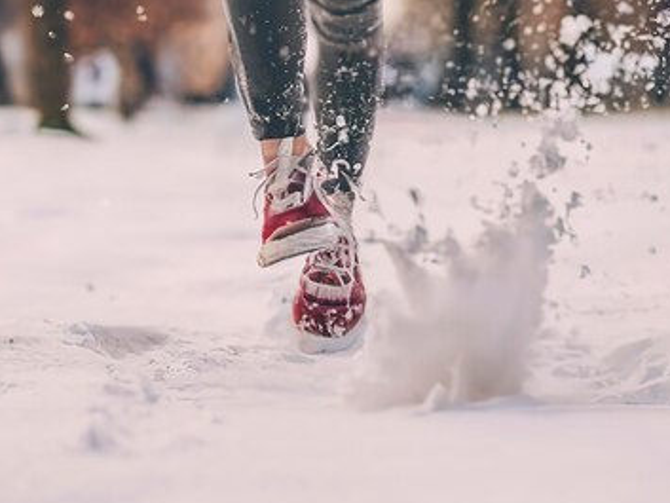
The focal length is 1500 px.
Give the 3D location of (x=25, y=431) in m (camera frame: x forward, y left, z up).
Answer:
(1.51, 0.31, -0.18)

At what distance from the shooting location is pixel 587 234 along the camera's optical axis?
171 inches

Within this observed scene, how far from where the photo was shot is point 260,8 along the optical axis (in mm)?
2232

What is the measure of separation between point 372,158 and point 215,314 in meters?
0.60

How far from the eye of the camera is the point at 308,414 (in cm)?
165

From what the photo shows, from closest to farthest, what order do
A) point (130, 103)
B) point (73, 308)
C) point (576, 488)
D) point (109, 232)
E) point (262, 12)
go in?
point (576, 488), point (262, 12), point (73, 308), point (109, 232), point (130, 103)

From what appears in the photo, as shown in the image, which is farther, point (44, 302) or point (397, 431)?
point (44, 302)

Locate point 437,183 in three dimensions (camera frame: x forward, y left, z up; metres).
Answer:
(6.60, -0.45, 0.30)

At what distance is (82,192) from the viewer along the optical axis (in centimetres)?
612

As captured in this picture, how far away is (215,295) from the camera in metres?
3.13

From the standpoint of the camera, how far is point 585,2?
3.62 metres

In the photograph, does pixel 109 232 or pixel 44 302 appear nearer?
pixel 44 302

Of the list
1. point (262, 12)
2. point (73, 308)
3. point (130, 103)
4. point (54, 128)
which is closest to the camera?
point (262, 12)

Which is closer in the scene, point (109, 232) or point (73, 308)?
point (73, 308)

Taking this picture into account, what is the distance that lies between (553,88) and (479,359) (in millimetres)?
1020

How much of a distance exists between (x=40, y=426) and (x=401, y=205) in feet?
12.8

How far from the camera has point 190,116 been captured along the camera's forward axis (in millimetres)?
22998

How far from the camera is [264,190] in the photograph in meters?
2.31

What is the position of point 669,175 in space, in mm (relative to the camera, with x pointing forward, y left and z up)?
(6901, -1534, 349)

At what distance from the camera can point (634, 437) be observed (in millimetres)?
1534

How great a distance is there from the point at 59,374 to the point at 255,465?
65cm

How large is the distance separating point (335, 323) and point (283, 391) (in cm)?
42

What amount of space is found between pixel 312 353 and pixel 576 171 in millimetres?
4140
